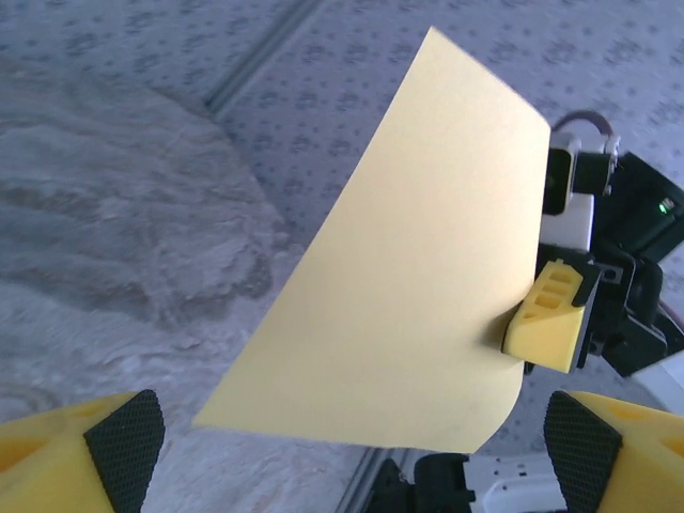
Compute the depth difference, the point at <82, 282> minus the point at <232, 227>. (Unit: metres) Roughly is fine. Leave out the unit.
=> -0.26
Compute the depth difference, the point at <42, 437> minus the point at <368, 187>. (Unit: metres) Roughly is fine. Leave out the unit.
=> -0.07
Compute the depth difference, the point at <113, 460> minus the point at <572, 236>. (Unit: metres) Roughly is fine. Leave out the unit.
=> -0.17
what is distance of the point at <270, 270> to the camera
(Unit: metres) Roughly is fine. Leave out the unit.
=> 0.71
